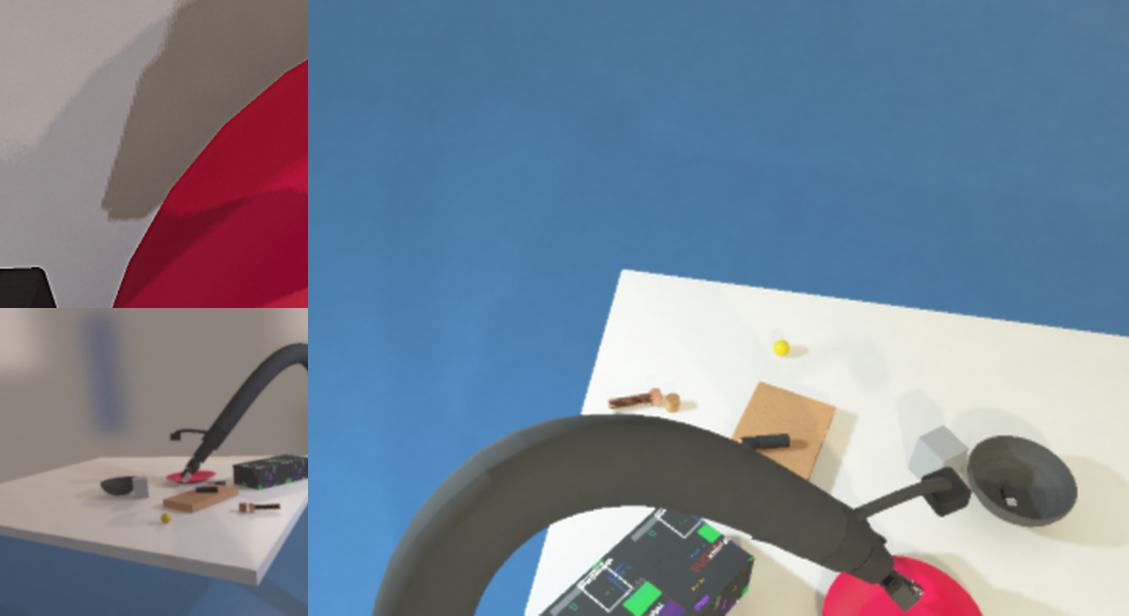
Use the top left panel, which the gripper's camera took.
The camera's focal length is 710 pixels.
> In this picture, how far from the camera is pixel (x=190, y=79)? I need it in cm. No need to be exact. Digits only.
16
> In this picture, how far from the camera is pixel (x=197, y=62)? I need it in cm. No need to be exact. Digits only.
16
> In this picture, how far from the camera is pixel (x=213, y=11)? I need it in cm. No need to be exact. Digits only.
16
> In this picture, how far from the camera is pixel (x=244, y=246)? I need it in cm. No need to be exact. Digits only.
14
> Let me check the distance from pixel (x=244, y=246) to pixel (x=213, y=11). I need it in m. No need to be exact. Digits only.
0.06
